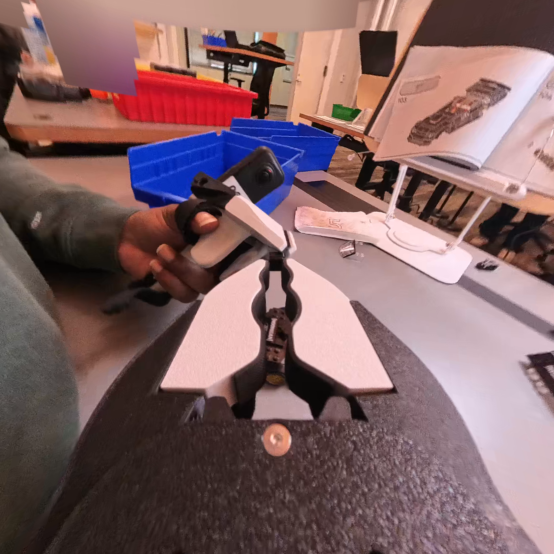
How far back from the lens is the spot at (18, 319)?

142 millimetres

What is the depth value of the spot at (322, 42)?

4419 millimetres

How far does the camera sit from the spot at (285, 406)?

209 millimetres

